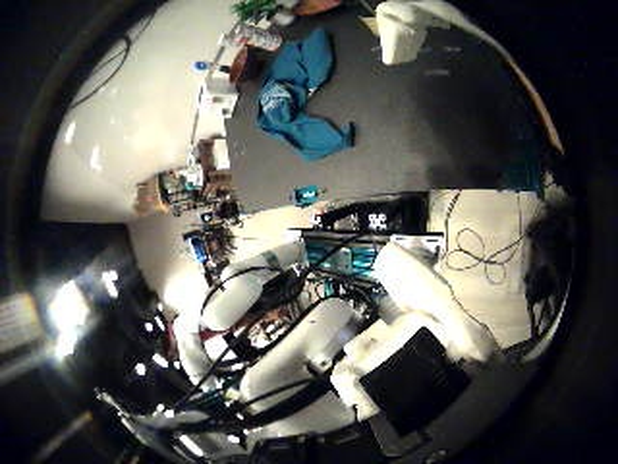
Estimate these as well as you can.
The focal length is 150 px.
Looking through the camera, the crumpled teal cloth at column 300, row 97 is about 30.3 centimetres away.
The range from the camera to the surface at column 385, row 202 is 73.4 centimetres.
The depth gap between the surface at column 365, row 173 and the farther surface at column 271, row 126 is 9.9 centimetres.
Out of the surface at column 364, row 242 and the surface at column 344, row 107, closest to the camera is the surface at column 344, row 107.
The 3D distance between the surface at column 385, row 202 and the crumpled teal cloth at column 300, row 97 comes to 65.2 centimetres.
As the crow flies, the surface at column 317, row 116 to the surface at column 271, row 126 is 15.2 centimetres.
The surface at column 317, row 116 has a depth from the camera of 31.0 centimetres.
